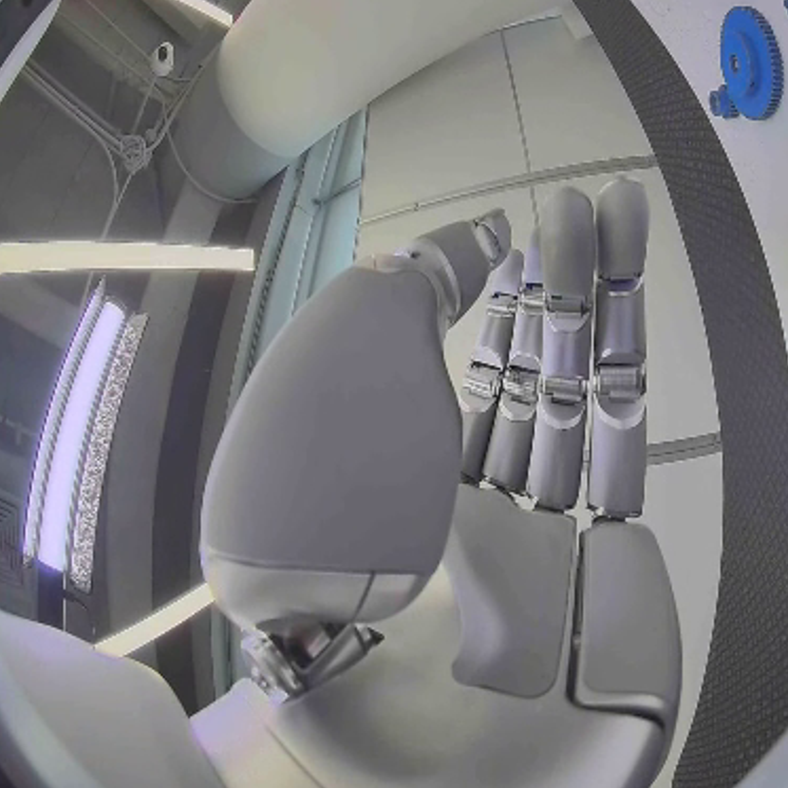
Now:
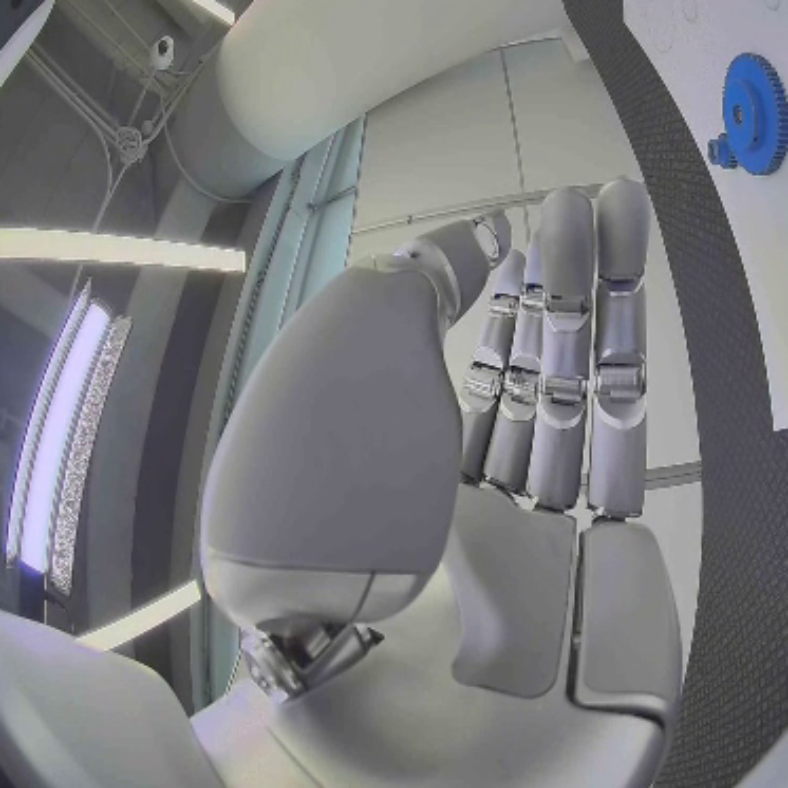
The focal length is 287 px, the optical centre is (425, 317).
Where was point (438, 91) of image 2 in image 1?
[439, 78]
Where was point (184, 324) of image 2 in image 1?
[196, 325]
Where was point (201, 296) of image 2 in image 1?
[213, 295]
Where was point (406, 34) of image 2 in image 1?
[405, 23]
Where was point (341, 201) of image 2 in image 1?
[346, 195]
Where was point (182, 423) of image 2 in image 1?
[198, 423]
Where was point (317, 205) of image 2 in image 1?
[323, 200]
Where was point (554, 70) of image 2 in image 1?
[555, 50]
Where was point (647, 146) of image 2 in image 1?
[651, 111]
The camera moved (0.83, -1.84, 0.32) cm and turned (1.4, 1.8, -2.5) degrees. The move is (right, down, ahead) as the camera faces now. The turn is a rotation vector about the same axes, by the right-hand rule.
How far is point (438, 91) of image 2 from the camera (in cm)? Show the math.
In image 1: (439, 78)
Lens distortion: too large to triangulate
Estimated depth ≈ 150.2 cm
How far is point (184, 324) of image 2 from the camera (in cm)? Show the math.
In image 1: (196, 325)
Lens distortion: too large to triangulate
Estimated depth ≈ 121.0 cm
